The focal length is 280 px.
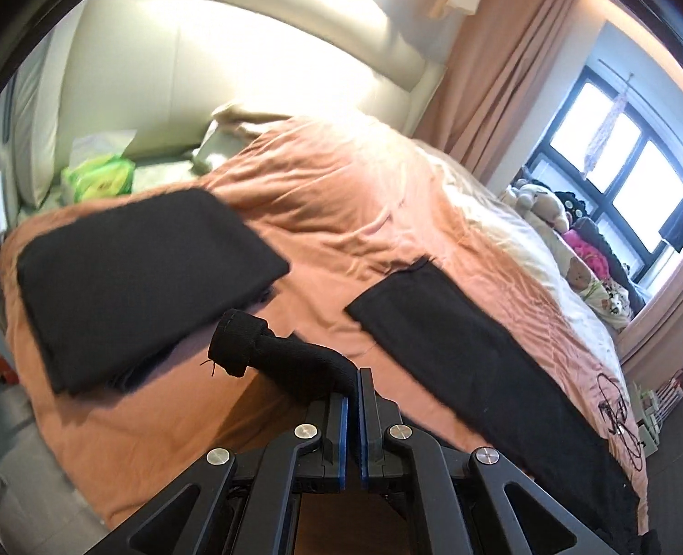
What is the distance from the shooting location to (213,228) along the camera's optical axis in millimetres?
330

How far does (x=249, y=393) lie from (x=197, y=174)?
1.677 ft

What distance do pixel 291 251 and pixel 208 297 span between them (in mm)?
191

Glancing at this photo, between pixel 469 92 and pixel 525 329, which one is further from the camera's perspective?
pixel 469 92

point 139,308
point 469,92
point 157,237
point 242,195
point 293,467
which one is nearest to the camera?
point 293,467

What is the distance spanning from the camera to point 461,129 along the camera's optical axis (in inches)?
50.45

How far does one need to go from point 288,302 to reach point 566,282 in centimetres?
147.0

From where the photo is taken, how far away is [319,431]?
0.236 feet

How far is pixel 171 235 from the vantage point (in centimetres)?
29.5

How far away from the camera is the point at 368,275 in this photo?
46.8 cm

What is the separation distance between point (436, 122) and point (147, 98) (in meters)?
1.425

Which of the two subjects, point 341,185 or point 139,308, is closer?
point 139,308

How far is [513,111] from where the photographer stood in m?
1.089

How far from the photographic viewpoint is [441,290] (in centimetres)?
50.3

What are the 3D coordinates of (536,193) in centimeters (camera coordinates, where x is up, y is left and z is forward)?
(50.3, -109.4, 129.3)

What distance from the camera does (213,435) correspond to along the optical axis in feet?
0.647

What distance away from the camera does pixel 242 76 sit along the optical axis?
0.541m

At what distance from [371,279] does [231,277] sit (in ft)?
0.789

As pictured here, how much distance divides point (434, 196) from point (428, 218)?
117mm

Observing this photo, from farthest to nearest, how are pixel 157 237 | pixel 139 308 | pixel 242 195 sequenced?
1. pixel 242 195
2. pixel 157 237
3. pixel 139 308

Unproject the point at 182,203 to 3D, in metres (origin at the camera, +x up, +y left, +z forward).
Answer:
(0.107, 0.223, 0.346)

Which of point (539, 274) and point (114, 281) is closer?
point (114, 281)

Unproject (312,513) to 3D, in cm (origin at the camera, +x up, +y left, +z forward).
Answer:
(-19.7, 2.6, 17.8)
